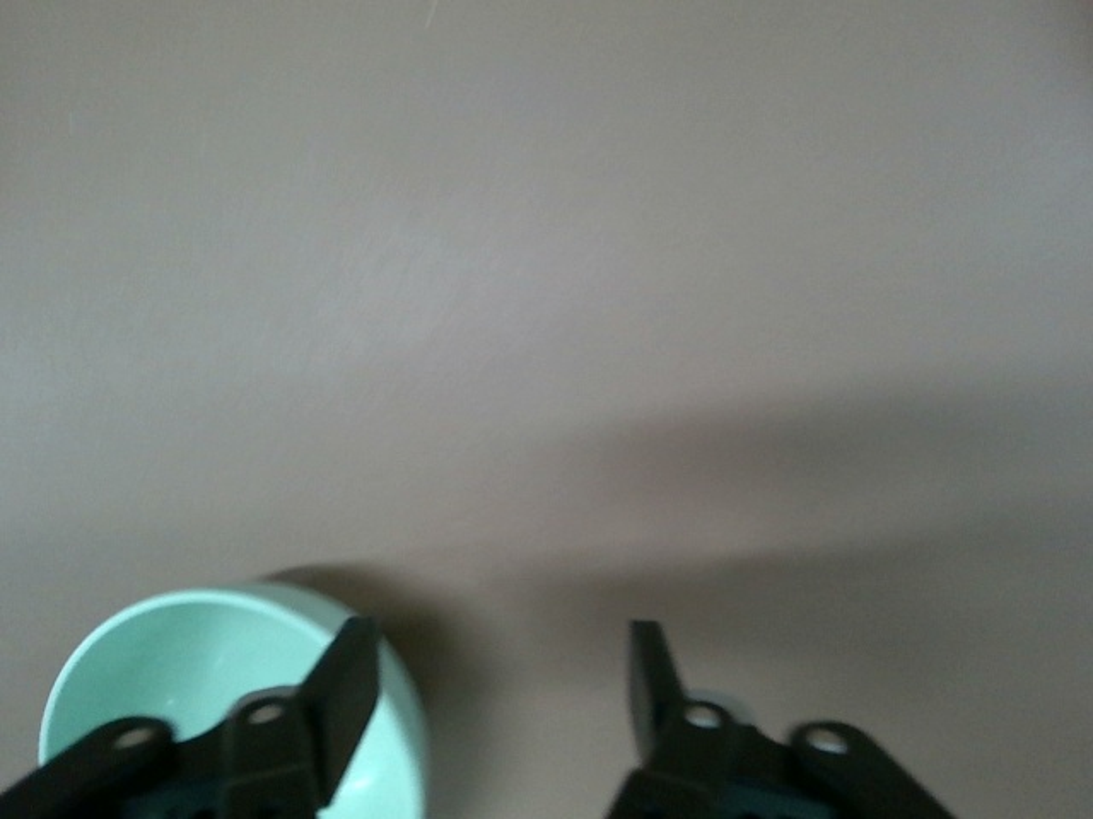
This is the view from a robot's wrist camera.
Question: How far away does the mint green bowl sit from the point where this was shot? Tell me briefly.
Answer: Around 0.25 m.

